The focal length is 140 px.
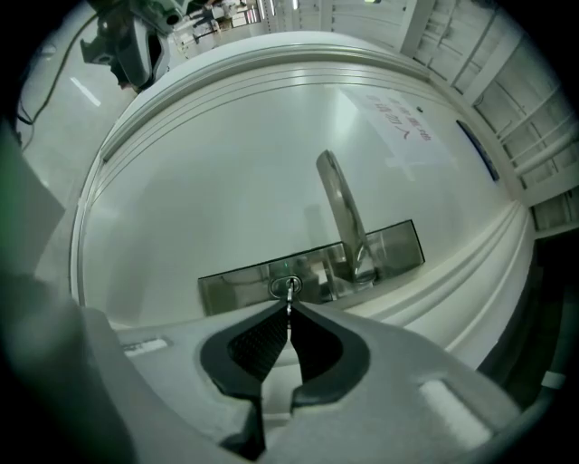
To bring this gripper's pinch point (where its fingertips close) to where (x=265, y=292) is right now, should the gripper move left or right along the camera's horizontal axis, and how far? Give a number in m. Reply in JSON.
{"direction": "left", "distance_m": 0.025}

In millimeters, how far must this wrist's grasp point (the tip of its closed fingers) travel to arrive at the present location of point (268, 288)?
58

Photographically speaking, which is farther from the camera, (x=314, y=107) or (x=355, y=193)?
(x=314, y=107)

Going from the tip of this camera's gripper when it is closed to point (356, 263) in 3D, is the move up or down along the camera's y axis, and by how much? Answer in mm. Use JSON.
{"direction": "up", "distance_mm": 26}

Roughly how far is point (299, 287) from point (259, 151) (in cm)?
22.5

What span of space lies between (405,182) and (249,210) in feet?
0.847

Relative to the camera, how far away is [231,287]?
6.36 inches

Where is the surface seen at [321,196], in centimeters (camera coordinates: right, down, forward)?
(4.2, -5.0, 18.7)

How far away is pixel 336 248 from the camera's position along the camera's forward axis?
16.4 cm

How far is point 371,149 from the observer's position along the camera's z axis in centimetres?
20.1

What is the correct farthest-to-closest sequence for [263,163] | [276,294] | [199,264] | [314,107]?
[314,107] > [263,163] > [199,264] > [276,294]

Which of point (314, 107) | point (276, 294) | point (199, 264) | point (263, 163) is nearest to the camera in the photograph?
point (276, 294)

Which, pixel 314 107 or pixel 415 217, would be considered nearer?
pixel 415 217

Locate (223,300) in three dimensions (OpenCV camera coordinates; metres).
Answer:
(-0.090, 0.091, 0.158)

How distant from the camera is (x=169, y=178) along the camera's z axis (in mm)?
225

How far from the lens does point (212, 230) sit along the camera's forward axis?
189mm

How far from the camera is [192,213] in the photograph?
0.652 feet

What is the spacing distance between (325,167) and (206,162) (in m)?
0.229

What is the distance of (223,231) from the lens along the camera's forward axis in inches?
7.35

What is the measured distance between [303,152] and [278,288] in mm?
209

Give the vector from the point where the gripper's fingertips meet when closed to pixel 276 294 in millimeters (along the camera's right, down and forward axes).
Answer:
(-11, 24, 49)

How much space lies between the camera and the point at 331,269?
0.156 meters

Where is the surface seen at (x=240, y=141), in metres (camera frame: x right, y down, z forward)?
(-0.099, -0.173, 0.226)

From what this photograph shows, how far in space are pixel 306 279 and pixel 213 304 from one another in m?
0.130

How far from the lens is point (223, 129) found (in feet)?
0.793

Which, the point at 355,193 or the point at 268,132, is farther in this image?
the point at 268,132

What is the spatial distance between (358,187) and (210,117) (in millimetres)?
394
